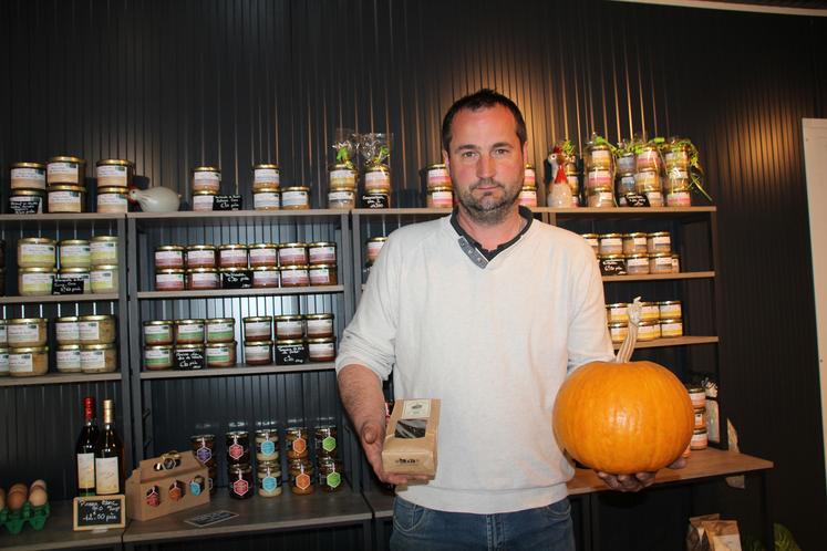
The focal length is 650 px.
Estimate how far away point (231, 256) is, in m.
2.76
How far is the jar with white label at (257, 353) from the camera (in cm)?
273.6
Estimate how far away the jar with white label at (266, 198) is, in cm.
277.3
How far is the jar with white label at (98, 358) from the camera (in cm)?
262.3
